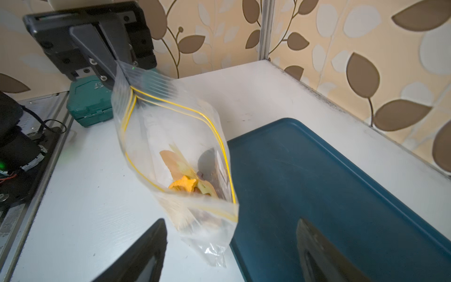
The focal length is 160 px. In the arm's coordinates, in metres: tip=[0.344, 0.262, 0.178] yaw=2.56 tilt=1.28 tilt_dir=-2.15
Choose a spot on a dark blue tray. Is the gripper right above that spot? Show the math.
Dark blue tray: pixel (295, 179)
Spot straight below the gripper: (229, 277)
Error right in the image ≈ 0.122 m
Error up in the image ≈ 0.132 m
Image right, in the arm's axes = (cos(yaw), sin(yaw)) = (cos(2.56), sin(2.56)) = (-0.836, 0.549)
Image up, in the arm's axes = (-sin(yaw), cos(yaw)) = (-0.549, -0.836)
Move = error right × image right + error up × image up = 0.122 × (-0.836, 0.549) + 0.132 × (-0.549, -0.836) = (-0.174, -0.043) m
Target = tip + move = (0.344, 0.262) + (-0.174, -0.043) = (0.170, 0.219) m
Distance to move = √((-0.174)² + (-0.043)²) = 0.179 m
Lined up (within 0.02 m)? 0.179 ≥ 0.02, so no
